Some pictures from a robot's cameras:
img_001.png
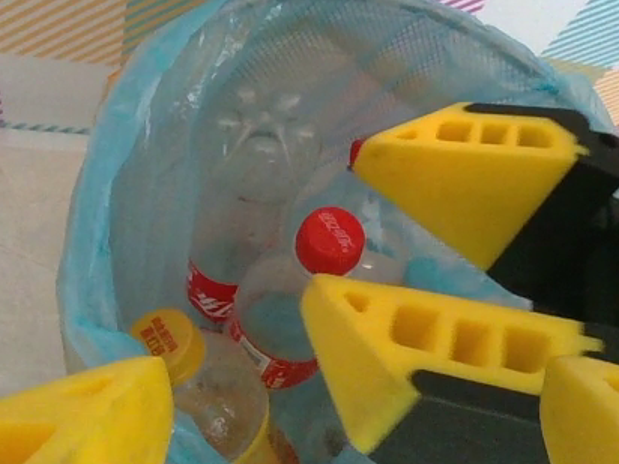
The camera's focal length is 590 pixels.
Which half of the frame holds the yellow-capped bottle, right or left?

Left

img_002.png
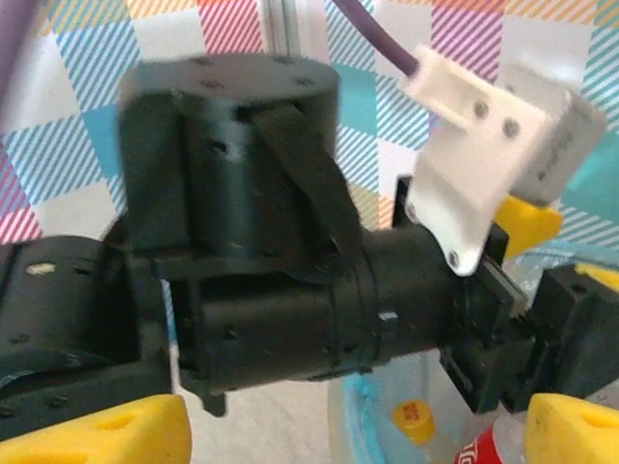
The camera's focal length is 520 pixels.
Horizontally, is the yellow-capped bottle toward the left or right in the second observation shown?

Right

